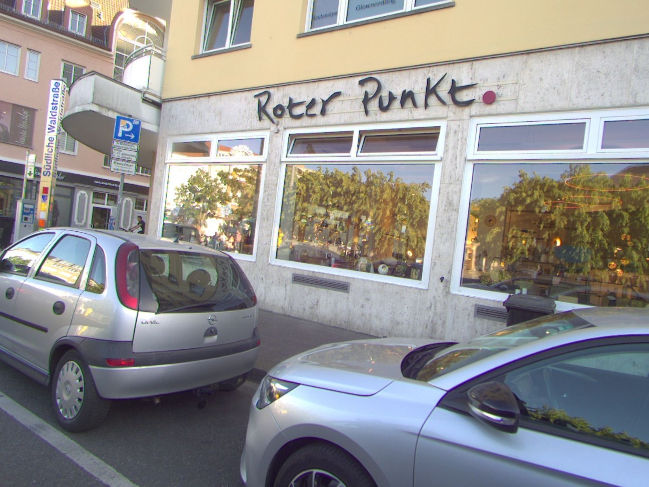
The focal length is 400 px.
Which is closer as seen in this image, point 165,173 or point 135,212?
point 165,173

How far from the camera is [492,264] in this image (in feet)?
35.3

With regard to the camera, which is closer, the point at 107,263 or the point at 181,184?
the point at 107,263

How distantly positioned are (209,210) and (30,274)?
7.78 meters

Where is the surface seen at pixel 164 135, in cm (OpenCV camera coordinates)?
(-391, -253, 1004)

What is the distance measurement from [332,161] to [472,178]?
2523mm

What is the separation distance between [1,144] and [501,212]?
25200 millimetres

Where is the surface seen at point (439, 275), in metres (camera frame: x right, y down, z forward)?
(1.78, 0.48, 6.12)

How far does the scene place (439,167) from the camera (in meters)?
6.26

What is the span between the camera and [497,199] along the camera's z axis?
1079 cm

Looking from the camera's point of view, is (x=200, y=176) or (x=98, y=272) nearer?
(x=98, y=272)

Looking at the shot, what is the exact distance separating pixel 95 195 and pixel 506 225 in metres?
25.1

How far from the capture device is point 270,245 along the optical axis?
799 centimetres

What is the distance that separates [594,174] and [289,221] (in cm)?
536

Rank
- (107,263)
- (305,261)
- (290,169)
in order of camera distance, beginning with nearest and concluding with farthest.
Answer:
(107,263) < (290,169) < (305,261)

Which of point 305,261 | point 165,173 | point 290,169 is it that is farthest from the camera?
point 165,173

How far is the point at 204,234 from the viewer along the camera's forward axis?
9.41 metres

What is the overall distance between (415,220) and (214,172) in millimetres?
14504

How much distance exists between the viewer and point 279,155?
7.99 m

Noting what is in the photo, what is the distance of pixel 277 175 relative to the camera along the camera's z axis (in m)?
8.00

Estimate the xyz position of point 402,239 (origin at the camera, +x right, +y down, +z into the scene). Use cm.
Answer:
(471, -21, 2374)

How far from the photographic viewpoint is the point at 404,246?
2350cm

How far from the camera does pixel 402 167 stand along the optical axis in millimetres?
6858
